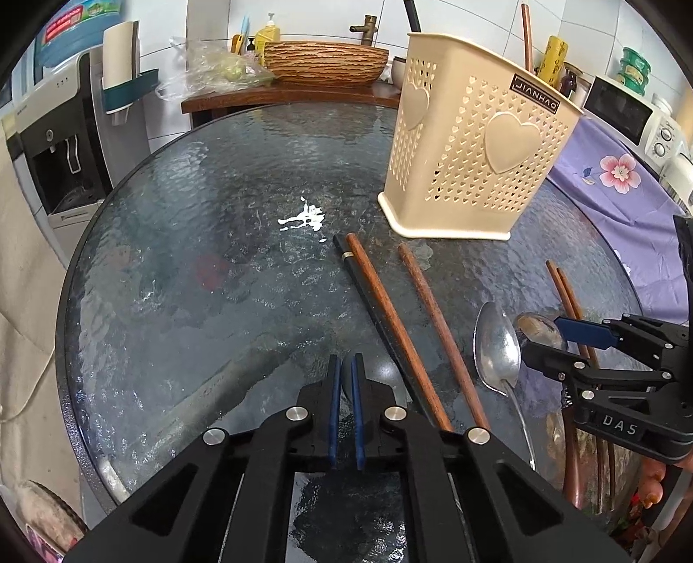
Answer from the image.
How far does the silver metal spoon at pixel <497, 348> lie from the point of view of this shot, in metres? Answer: about 0.135 m
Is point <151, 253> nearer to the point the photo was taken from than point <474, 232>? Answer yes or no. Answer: yes
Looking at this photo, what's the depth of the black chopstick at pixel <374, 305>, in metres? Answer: about 0.164 m
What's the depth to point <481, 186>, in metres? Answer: about 0.180 m
